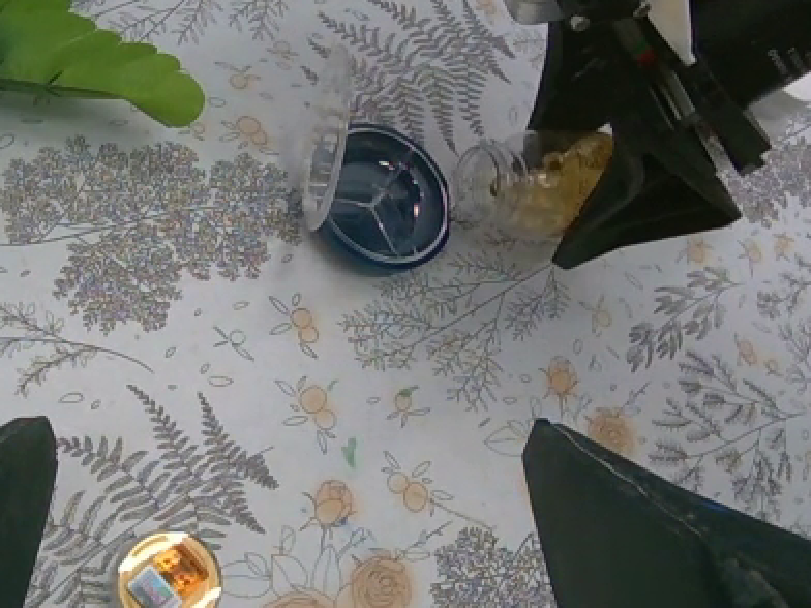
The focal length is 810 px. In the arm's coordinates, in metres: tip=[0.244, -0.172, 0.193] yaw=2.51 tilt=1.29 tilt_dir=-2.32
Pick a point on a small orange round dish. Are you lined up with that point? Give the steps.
Small orange round dish: at (168, 584)
Spot straight below the gripper: (124, 551)
Gap right in the image ≈ 0.015 m
Gap up in the image ≈ -0.011 m
Image right, in the arm's axes = (cos(yaw), sin(yaw)) = (cos(2.51), sin(2.51)) = (-0.807, 0.590)
Image up, in the arm's axes = (-sin(yaw), cos(yaw)) = (-0.590, -0.807)
Move = gap right × image right + gap up × image up = 0.015 × (-0.807, 0.590) + (-0.011) × (-0.590, -0.807) = (-0.006, 0.018) m
Goal = tip + move = (0.244, -0.172) + (-0.006, 0.018) = (0.238, -0.154) m
Length of the move = √((-0.006)² + 0.018²) = 0.019 m
Lined up (within 0.02 m)? 0.019 < 0.02, so yes
